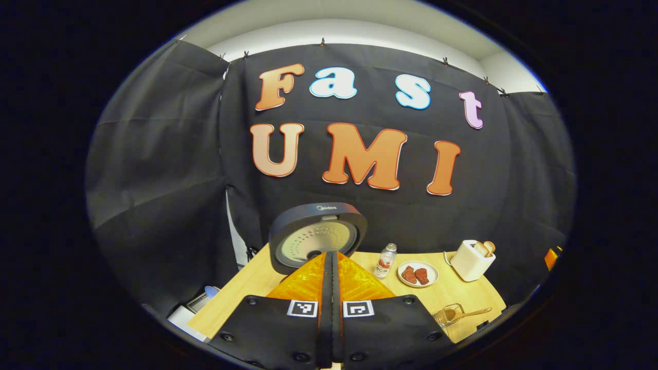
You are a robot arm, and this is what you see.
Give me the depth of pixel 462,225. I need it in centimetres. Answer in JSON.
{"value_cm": 69.3}
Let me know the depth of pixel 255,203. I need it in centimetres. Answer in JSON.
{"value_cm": 100.0}
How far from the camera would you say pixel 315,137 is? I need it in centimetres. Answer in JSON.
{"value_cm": 73.9}
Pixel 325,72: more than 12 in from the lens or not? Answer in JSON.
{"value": true}
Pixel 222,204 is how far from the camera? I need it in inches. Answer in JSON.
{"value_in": 34.4}
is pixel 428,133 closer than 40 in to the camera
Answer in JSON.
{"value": true}
